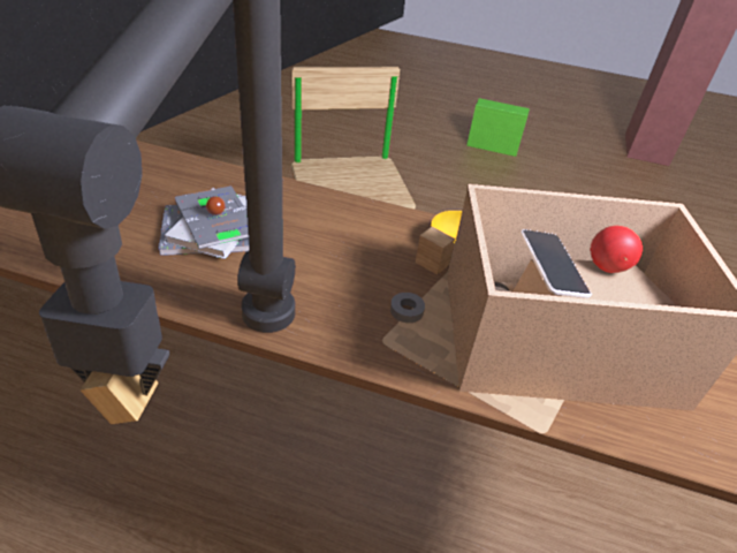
Guess how far the block at (x=116, y=396) is from the lens. Tell me briefly. I'd say 52.1 cm.
Depth to the book at (x=210, y=224), please. Tell me briefly. 116.0 cm, roughly.
Looking at this photo, would you say point (x=177, y=45) is nearer to the camera than point (x=179, y=210)? Yes.
